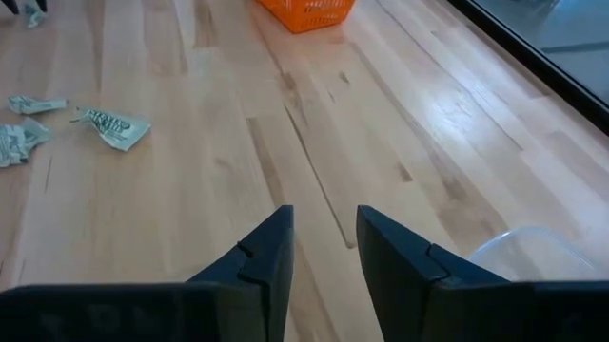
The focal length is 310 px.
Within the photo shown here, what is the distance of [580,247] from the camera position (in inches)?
10.38

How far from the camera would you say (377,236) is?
9.0 centimetres

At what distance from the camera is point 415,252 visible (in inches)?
2.92

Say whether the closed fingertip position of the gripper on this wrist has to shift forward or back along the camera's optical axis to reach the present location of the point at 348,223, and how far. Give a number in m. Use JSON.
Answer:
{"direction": "forward", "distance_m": 0.142}

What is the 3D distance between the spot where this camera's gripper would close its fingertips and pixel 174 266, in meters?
0.15

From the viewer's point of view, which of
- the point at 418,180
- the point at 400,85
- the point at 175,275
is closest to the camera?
the point at 175,275

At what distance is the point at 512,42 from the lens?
1.471 feet

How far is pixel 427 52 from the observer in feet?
1.39

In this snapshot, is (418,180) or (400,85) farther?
(400,85)

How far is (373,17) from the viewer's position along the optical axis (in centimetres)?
46.5

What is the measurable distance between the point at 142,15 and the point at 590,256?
54.2cm

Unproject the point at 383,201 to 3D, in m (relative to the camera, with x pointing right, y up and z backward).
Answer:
(0.070, -0.027, -0.268)

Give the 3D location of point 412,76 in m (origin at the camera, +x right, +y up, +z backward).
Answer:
(0.137, 0.117, -0.386)

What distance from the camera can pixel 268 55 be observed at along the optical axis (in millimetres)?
375

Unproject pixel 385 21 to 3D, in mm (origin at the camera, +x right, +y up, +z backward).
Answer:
(125, 223, -463)

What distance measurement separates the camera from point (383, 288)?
0.09 m

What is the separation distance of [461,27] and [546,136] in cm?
23.1

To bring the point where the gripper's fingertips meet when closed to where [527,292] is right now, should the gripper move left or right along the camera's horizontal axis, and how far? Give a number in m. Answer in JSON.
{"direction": "right", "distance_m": 0.018}

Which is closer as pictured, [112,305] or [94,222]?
[112,305]

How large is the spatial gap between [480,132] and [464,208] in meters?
0.11

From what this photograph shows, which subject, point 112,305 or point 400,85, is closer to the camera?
point 112,305

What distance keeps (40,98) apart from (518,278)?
1.461 ft

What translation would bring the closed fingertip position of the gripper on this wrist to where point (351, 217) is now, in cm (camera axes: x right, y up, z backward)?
(2.9, -2.0, -14.6)

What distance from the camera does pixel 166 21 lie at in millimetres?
394

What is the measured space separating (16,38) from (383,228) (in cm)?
44.9

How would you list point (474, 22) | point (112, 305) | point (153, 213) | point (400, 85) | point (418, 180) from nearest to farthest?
point (112, 305)
point (153, 213)
point (418, 180)
point (400, 85)
point (474, 22)

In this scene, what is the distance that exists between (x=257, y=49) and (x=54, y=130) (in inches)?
8.88
